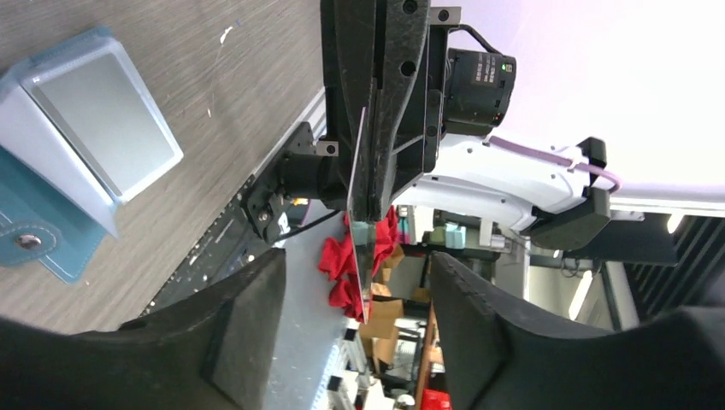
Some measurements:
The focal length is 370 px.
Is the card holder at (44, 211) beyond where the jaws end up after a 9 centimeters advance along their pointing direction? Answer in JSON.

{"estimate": false}

